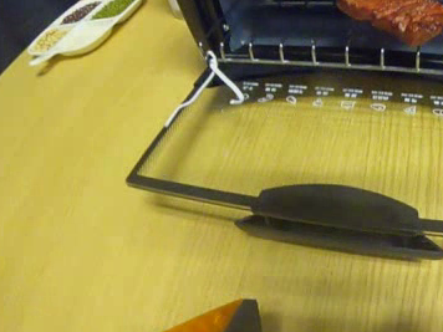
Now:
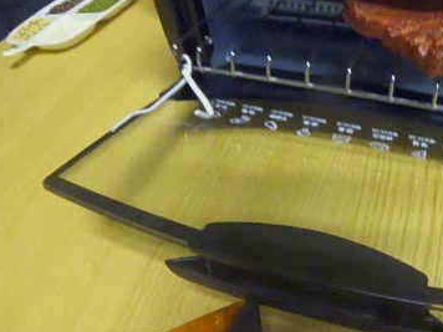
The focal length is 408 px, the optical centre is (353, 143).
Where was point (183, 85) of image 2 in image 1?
[213, 75]
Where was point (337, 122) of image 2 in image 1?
[343, 89]
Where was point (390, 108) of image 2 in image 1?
[383, 74]
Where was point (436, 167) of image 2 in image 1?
[428, 119]
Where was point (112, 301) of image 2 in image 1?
[169, 255]
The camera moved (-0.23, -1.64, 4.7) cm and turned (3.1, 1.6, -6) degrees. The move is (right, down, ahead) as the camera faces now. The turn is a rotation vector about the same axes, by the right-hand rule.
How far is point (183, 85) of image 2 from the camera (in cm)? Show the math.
In image 1: (213, 75)
Lens distortion: too large to triangulate
Depth ≈ 25.8 cm
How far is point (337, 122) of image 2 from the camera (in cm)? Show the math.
In image 1: (343, 89)
Lens distortion: too large to triangulate
Depth ≈ 26.3 cm
